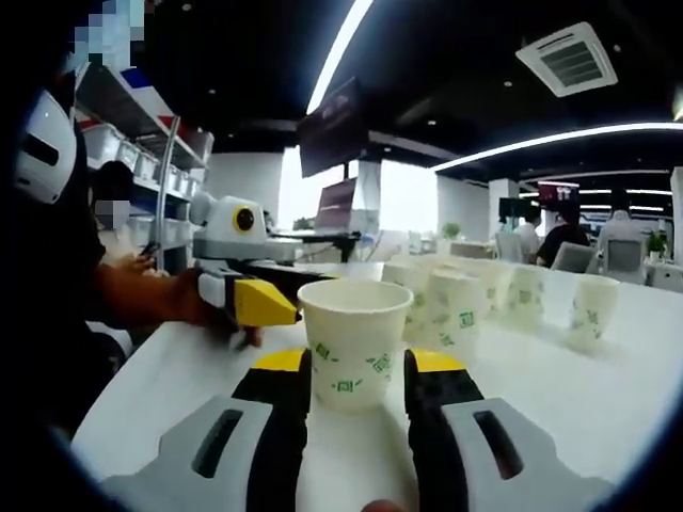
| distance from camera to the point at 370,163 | 5.20 m |
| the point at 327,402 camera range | 0.13 m |
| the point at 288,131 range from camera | 3.88 m |
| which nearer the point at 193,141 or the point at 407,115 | the point at 193,141 |
